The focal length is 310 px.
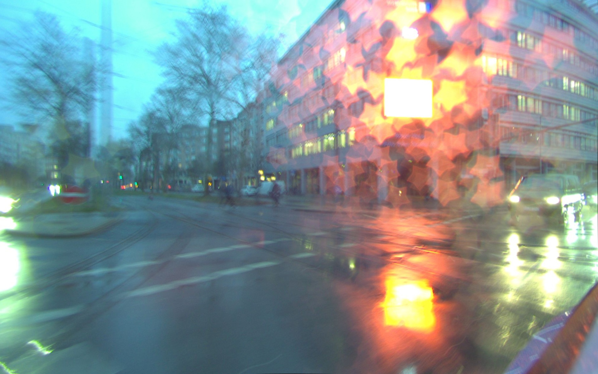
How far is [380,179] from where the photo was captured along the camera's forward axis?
97.4ft

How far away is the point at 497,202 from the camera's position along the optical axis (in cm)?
2726

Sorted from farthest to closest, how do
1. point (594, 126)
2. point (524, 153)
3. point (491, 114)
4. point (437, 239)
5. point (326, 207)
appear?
point (594, 126) > point (524, 153) > point (491, 114) > point (326, 207) > point (437, 239)

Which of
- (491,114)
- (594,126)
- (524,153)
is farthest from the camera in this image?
(594,126)

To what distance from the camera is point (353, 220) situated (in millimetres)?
13183

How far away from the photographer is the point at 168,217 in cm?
1439

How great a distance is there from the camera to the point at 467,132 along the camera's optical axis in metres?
31.8

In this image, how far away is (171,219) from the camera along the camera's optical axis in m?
13.7

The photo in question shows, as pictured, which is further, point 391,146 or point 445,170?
point 445,170

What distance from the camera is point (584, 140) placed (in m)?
38.0

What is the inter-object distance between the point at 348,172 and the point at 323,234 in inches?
1033

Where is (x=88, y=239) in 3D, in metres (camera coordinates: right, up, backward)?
(-6.38, -1.65, -9.54)

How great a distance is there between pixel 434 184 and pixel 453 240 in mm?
23792

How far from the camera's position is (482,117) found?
28938mm

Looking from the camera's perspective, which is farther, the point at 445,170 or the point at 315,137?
the point at 315,137

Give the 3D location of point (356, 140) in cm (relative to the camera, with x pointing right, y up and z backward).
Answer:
(672, 454, -3378)

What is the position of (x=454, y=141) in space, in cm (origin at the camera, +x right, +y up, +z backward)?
(1505, 377, -2913)

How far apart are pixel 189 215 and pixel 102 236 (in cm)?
627

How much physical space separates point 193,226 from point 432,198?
24928mm

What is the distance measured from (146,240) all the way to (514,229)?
37.7 feet

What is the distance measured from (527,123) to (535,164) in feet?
17.5

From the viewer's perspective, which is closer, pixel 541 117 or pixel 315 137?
pixel 541 117

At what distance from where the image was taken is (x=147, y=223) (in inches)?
479
